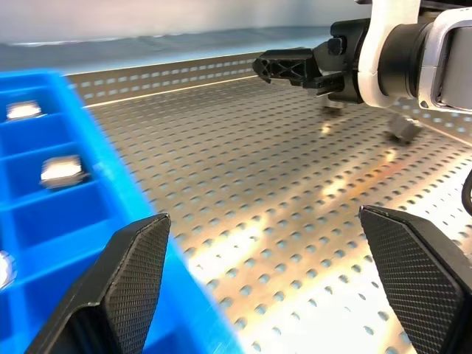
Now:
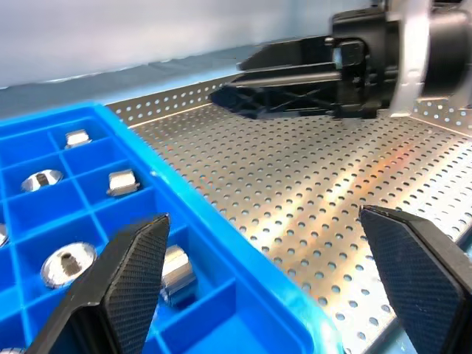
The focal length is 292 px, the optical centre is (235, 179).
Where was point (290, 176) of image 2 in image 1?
[275, 179]
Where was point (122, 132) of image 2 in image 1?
[74, 109]
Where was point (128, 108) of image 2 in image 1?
[98, 82]
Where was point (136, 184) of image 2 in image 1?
[83, 174]
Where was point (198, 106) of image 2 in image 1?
[182, 88]
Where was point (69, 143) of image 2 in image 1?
[11, 116]
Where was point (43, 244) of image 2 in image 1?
out of view
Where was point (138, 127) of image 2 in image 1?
[109, 105]
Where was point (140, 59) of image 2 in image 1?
[128, 31]
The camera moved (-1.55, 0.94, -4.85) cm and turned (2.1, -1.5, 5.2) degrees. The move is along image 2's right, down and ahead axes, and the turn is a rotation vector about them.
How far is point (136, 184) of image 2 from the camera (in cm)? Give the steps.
Match in image 1: (83, 174)
Lens distortion: small
With the camera's turn undone = (83, 174) rotated by (-2.1, 1.5, -5.2) degrees = (93, 198)
Shift in x = 93 - 136 = -43 px
Pixels from centre = 93 - 235 = -142 px
Depth = (focal length * move right - pixels from centre * move ahead) / shift = (292 * (-1.55) - (-142) * (-4.85)) / (-43) = (-452.6 - 688.7) / (-43) = -1141.3 / (-43) = 26.5 cm
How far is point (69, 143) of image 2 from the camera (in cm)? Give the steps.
Match in image 1: (11, 116)
Lens distortion: too large to triangulate
Depth by eye: about 29.5 cm
